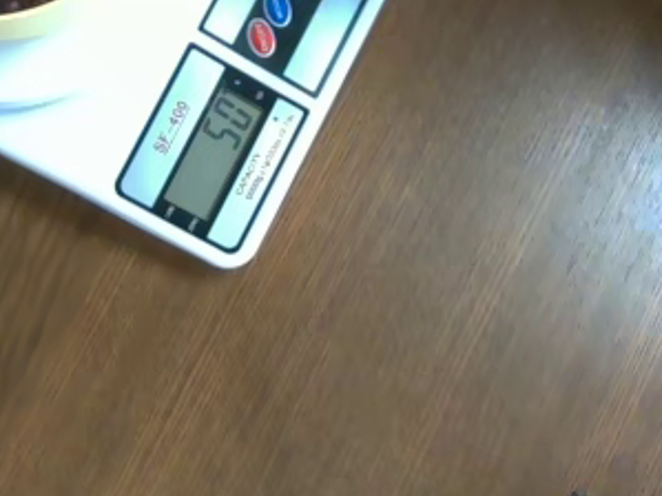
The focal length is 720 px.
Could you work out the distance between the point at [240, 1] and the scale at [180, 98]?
Roughly 4.7 cm
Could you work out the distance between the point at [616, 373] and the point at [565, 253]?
Roughly 5.8 cm
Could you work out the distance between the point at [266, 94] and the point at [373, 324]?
Roughly 10.7 cm
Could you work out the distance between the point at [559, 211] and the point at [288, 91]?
Roughly 13.3 cm
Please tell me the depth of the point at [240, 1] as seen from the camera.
Roughly 29.3 cm
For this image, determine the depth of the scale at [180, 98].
Roughly 28.3 cm
